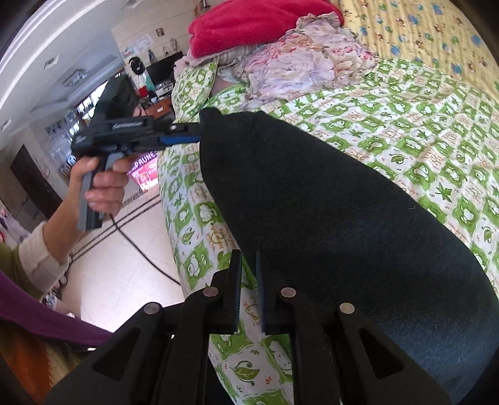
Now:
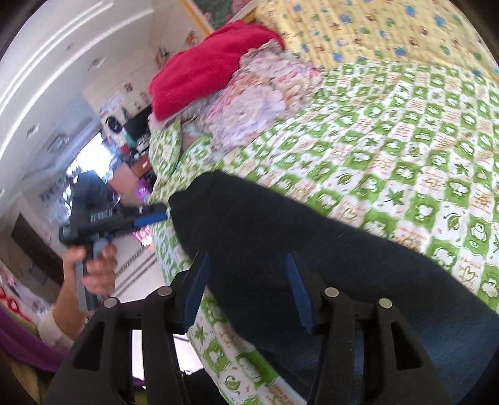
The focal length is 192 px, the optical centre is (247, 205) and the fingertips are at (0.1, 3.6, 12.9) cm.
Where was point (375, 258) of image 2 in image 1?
[438, 244]
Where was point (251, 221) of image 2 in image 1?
[297, 171]
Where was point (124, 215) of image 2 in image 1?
[153, 128]
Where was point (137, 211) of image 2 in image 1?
[169, 126]
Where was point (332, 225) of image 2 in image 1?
[401, 196]
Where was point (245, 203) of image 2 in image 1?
[291, 151]
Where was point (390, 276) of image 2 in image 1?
[448, 266]
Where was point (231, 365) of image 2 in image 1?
[251, 348]
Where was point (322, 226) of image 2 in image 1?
[390, 193]
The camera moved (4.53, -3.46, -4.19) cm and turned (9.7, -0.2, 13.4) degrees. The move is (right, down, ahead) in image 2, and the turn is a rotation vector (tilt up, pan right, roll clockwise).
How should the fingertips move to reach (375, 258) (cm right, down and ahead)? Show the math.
Match in image 1: (438, 244)
Lens distortion: too large to triangulate
Estimated depth ≈ 13.2 cm
Right of the camera ≈ 10.9 cm
Down from the camera ≈ 4.6 cm
Offset = (right, down, depth) − fingertips = (10.9, 4.6, 13.2) − (0.1, 3.6, 12.9) = (10.8, 1.0, 0.3) cm
If I closed now, would that point be between the fingertips? no
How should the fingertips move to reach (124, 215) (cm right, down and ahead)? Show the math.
Match in image 1: (153, 128)
Lens distortion: too large to triangulate
Estimated depth ≈ 21.0 cm
Right of the camera ≈ -15.7 cm
Down from the camera ≈ 1.3 cm
Offset = (right, down, depth) − fingertips = (-15.7, 1.3, 21.0) − (0.1, 3.6, 12.9) = (-15.8, -2.3, 8.1) cm
If I closed now, would that point be between the fingertips? no
